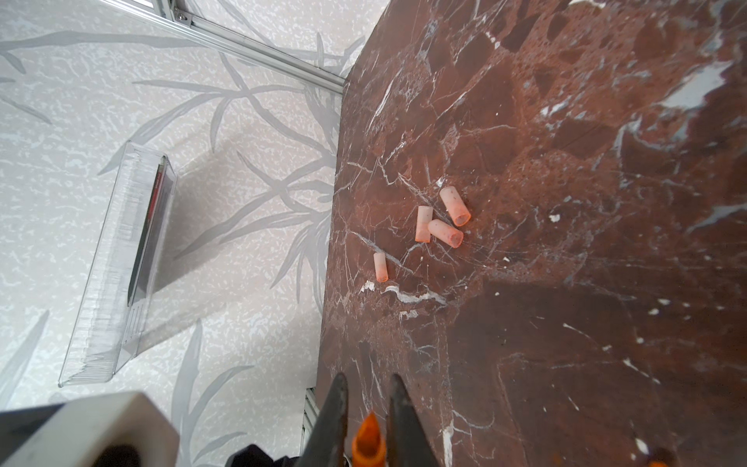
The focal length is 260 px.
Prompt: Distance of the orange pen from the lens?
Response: roughly 2.5 inches

